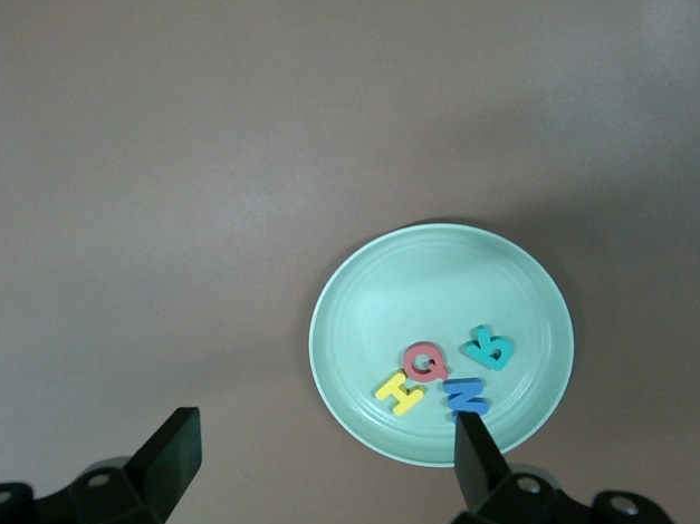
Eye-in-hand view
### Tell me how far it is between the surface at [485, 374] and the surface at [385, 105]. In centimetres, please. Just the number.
22.7

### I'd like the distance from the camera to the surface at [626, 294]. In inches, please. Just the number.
13.0

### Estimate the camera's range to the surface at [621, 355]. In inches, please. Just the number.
13.3

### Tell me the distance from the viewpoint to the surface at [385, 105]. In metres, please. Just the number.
0.325

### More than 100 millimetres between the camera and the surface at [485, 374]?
Yep.

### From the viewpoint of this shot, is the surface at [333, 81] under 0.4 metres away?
Yep.

